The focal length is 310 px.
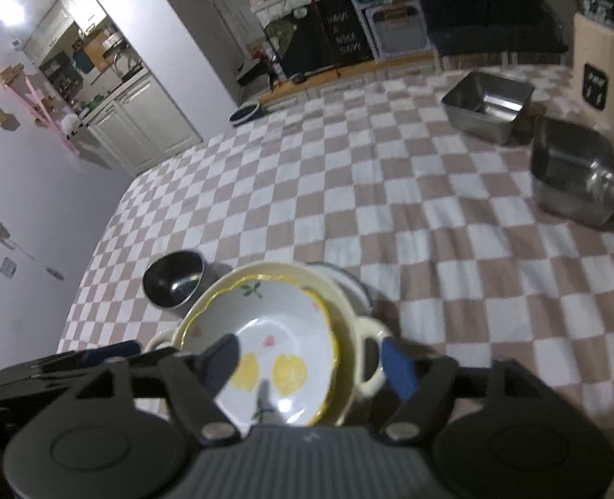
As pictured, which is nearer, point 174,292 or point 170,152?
point 174,292

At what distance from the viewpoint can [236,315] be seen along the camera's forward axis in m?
0.275

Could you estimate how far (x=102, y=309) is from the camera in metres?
0.455

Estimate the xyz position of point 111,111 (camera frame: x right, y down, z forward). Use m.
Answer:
(-1.647, -1.192, 2.076)

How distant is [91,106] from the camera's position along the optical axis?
226.2 cm

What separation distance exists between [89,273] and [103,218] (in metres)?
0.636

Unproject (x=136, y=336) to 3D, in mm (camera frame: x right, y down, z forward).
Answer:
(-237, 117, 376)

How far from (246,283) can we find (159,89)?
235.3 centimetres

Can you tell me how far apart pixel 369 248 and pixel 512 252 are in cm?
14.4

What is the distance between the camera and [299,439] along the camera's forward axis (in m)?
0.052

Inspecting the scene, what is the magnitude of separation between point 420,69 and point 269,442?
2.149 m

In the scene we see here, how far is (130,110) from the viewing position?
6.847ft

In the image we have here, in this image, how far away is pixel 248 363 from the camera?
253 millimetres

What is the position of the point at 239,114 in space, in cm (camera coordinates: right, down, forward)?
(-47.4, -95.6, 202.4)

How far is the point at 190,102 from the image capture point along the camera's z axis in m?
2.037

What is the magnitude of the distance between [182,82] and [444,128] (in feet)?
6.970

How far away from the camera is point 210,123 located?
86.42 inches

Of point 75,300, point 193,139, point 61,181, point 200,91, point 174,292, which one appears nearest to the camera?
point 174,292

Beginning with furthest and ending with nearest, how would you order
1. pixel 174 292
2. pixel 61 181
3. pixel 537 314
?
pixel 61 181
pixel 174 292
pixel 537 314

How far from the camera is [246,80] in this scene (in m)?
2.100

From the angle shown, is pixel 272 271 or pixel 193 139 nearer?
pixel 272 271

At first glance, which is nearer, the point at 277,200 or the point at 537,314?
the point at 537,314
